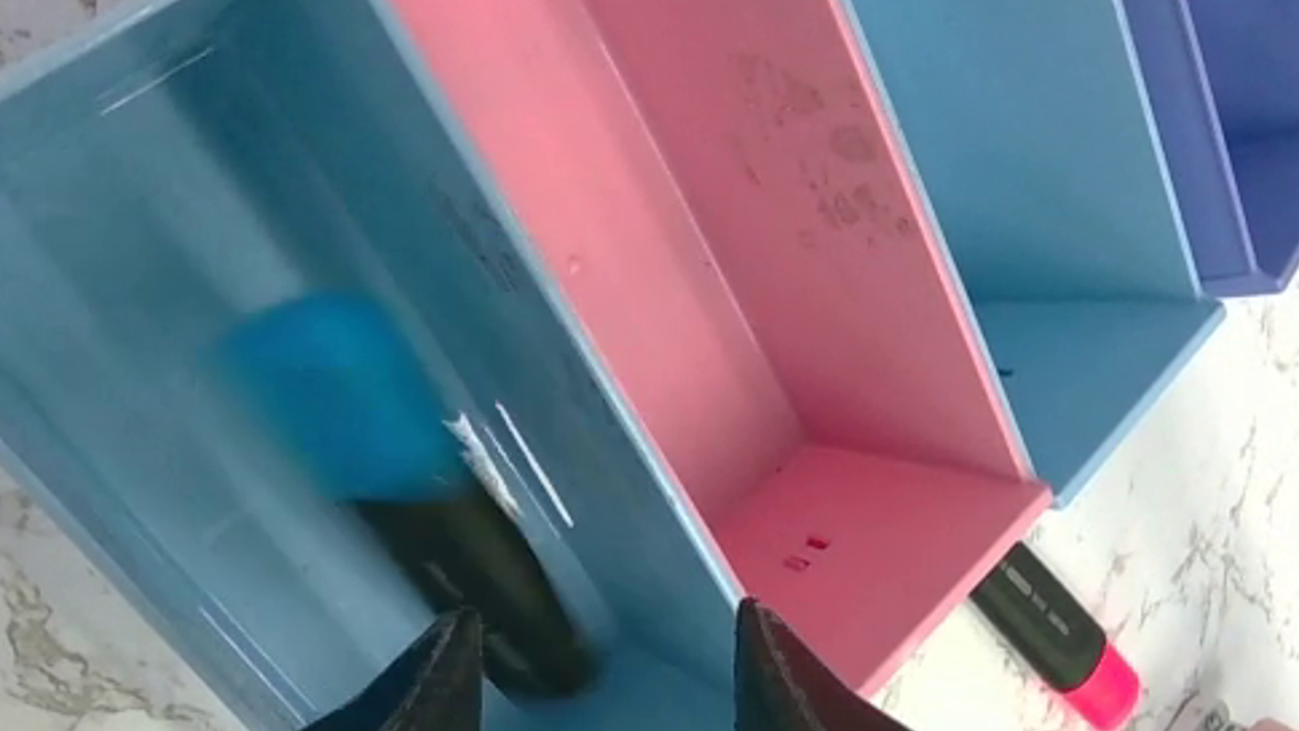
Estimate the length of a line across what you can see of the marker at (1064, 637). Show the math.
Physical size ≈ 2.6 cm
Endpoints: (1032, 667), (1090, 615)
Size in pixels = √((1090 - 1032)² + (667 - 615)²) = 78 px
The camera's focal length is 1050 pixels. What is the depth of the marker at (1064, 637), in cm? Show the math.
Depth = focal length · physical size / size in pixels = 1050 · 2.6 / 78 = 35.0 cm
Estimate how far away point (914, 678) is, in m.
0.328
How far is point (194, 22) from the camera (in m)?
0.160
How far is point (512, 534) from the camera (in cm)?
21.4
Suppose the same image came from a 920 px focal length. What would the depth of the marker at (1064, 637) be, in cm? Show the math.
Depth = focal length · physical size / size in pixels = 920 · 2.6 / 78 = 30.7 cm
